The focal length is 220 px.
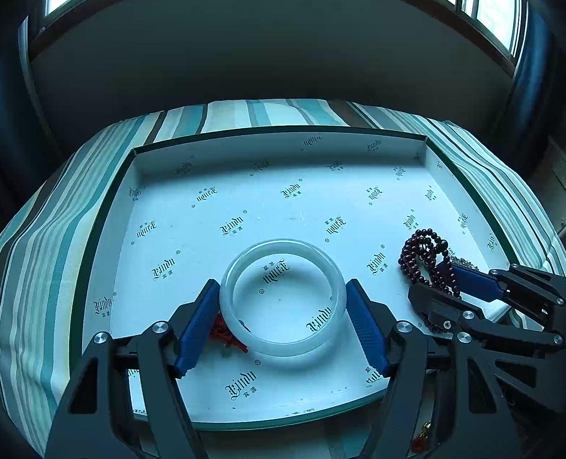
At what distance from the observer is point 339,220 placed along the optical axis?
169 millimetres

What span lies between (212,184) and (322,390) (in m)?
0.178

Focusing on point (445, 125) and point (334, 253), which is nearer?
point (334, 253)

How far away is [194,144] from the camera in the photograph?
181 millimetres

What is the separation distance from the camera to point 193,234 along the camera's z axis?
0.506ft

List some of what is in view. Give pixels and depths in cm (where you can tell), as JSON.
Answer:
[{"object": "white translucent jade-like bangle", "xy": [283, 297]}, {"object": "red knotted cord", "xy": [226, 335]}, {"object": "shallow green-rimmed tray", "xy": [284, 130], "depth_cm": 19.2}]

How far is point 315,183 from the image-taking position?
0.635 feet

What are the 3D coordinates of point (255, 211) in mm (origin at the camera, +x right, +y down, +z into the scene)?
(-21, -14, 170)

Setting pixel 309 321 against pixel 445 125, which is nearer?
pixel 309 321

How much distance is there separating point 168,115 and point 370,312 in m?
0.420

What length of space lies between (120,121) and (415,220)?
531 mm

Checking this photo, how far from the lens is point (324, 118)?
30.6cm

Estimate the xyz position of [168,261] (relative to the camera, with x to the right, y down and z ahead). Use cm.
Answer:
(-8.1, 2.2, 14.0)

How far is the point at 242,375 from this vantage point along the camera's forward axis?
100 mm

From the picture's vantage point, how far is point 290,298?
0.428 feet

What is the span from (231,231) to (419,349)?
13.7 cm

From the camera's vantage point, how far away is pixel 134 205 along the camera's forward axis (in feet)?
0.554

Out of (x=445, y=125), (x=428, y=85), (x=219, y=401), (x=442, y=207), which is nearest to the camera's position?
(x=219, y=401)
